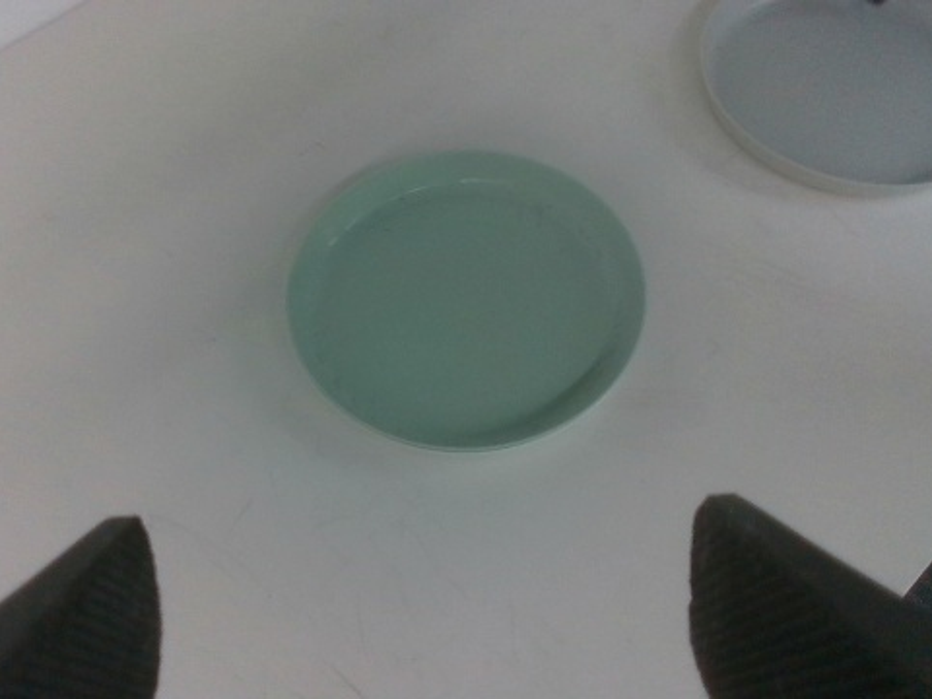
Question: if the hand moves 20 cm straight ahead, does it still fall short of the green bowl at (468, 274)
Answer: Yes

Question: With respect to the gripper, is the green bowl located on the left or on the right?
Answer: Going by the photo, right.

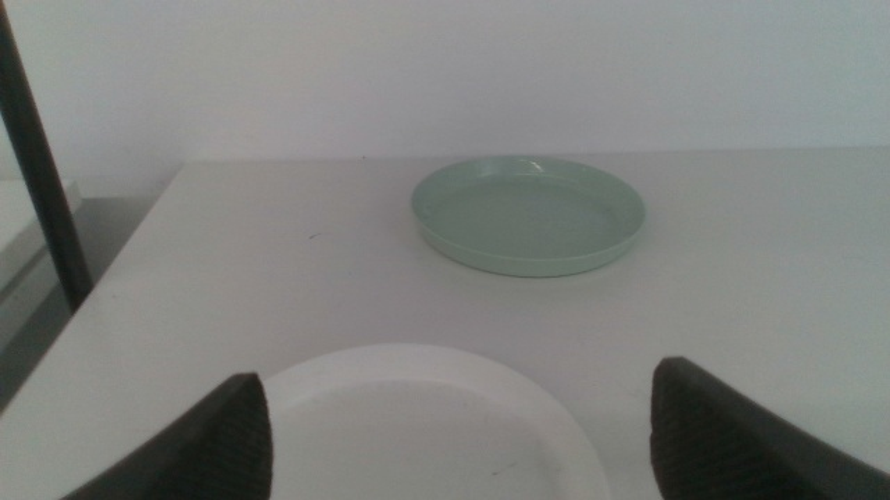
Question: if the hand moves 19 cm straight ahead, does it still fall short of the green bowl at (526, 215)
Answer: Yes

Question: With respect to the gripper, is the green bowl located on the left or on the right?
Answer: Going by the photo, right.

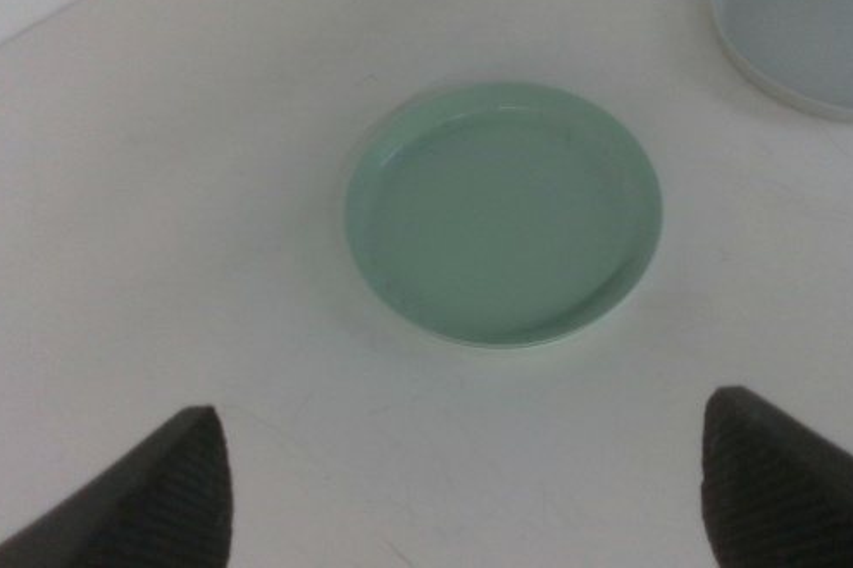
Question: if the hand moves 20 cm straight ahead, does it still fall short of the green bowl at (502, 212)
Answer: Yes

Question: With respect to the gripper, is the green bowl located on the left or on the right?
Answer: Going by the photo, right.

